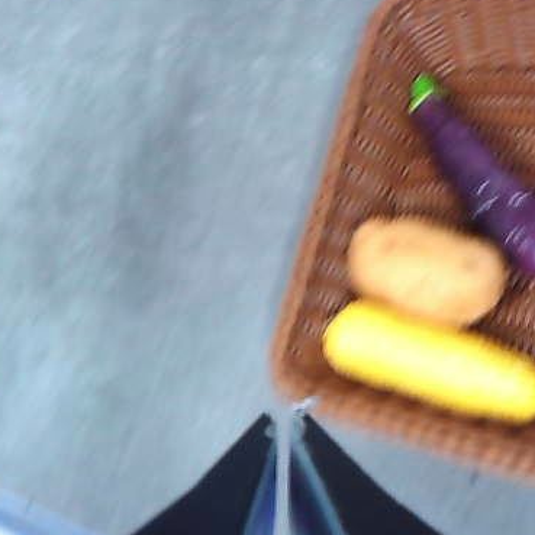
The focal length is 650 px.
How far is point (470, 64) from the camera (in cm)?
45.0
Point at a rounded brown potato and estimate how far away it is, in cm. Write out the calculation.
Location: (441, 274)
Edges: (351, 244), (501, 294)
Size in the image = √((501 − 351)² + (294 − 244)²) = 158 px
Actual size ≈ 9.1 cm
Depth = focal length × actual size / size in the image = 650 × 9.1 / 158 = 37.4 cm
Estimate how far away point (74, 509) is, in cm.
50.4
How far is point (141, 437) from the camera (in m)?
0.496
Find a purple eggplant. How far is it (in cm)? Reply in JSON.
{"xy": [508, 212], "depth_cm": 37.3}
